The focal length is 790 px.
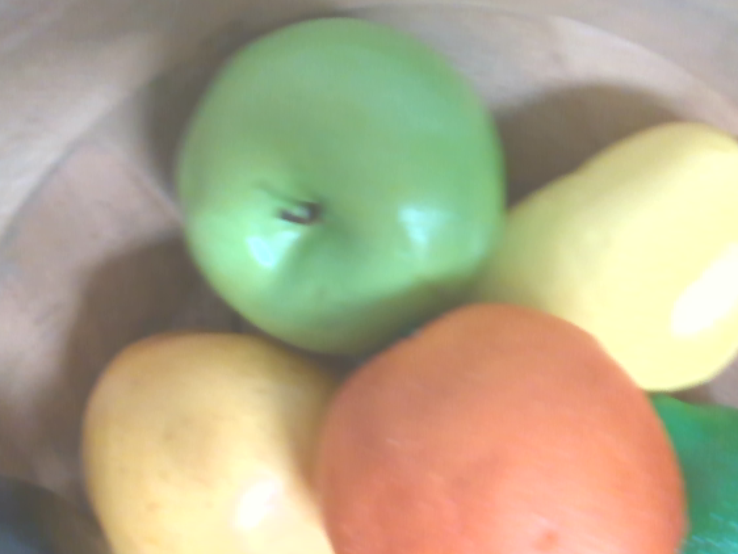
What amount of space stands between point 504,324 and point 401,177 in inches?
1.51

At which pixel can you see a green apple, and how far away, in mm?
[339,180], 172 mm

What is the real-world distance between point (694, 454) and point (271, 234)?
116mm

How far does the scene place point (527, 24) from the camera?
20.7 cm

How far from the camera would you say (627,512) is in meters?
0.151

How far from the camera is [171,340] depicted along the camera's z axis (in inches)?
7.99

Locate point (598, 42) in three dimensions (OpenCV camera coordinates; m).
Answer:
(0.059, -0.061, 0.208)

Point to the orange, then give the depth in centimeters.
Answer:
(498, 461), 15.0 centimeters

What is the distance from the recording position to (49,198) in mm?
211

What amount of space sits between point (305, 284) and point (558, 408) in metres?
0.062

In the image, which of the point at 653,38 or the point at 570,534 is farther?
the point at 653,38

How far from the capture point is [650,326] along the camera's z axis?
185 millimetres

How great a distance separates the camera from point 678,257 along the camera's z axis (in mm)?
183

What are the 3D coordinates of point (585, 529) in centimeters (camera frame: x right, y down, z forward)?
(4.0, 4.7, 14.8)

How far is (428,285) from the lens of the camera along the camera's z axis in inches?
7.07

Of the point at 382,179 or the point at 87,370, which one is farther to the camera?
the point at 87,370

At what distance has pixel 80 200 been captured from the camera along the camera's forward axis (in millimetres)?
213
